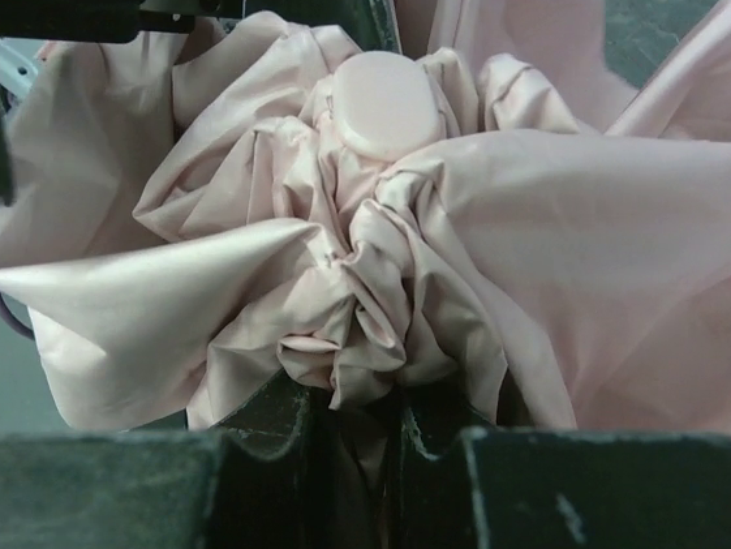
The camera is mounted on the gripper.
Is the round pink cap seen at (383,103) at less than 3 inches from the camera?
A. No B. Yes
A. No
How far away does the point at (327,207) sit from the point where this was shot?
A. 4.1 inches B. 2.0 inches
A. 4.1 inches
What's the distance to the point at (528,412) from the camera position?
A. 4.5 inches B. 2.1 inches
A. 4.5 inches
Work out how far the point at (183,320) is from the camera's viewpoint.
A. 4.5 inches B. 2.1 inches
A. 4.5 inches
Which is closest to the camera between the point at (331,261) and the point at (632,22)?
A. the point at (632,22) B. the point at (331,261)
B. the point at (331,261)
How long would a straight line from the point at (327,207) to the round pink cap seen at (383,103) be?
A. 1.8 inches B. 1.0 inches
B. 1.0 inches
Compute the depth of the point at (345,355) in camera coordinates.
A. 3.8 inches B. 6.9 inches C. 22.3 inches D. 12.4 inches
A. 3.8 inches
